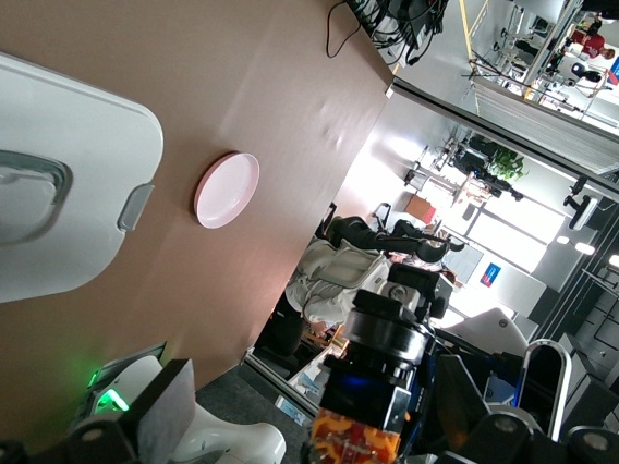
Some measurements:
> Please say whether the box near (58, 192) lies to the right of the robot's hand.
No
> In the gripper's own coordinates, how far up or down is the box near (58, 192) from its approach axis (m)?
0.055 metres up
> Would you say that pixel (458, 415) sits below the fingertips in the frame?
Yes
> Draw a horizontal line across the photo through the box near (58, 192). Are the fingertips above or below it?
Below
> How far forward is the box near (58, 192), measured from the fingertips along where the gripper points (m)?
0.251 metres
